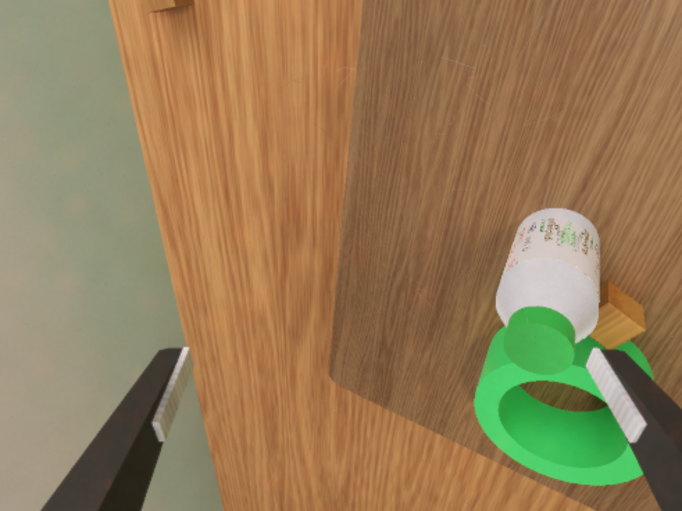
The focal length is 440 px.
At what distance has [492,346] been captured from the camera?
322mm

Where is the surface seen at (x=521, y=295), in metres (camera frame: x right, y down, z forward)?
(0.088, 0.019, 0.212)

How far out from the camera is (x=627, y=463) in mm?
277

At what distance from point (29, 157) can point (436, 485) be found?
55.0 centimetres

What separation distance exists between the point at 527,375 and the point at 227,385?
1.322 ft

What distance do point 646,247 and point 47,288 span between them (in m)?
0.598

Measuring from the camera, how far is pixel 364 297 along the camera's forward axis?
1.240ft

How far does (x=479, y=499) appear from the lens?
0.446 m

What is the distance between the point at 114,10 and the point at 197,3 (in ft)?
0.294

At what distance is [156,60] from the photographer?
0.351 m

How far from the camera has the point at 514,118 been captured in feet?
0.813

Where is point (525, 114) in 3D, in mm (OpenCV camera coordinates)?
(106, -81, 244)

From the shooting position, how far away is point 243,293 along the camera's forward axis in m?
0.456

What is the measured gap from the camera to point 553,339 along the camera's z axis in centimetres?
19.4
